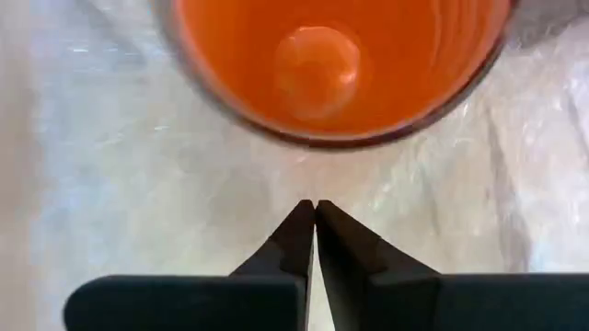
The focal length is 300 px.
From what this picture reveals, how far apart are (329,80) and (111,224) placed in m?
0.157

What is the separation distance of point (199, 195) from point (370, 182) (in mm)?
100

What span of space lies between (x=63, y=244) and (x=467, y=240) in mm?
244

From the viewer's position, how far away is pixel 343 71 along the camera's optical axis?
16.6 centimetres

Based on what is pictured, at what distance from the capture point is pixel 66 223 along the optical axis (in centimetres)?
18.4

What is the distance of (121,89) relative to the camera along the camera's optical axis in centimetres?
17.7

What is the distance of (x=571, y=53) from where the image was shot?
0.160 m

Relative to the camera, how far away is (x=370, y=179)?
6.64 inches

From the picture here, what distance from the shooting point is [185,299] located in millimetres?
36

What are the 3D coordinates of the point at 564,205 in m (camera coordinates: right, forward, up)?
(0.150, 0.165, -0.022)

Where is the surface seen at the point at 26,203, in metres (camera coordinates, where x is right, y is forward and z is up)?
(-0.168, 0.185, -0.023)

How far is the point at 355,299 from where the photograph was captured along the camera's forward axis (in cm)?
6.3

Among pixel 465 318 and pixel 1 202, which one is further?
pixel 1 202

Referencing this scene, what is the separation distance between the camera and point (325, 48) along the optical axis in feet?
0.538

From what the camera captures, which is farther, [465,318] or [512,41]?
[512,41]

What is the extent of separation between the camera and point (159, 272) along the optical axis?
18.2 centimetres

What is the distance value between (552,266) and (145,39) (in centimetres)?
26.8

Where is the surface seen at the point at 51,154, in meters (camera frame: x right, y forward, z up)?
(-0.150, 0.182, 0.008)

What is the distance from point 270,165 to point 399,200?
76 mm
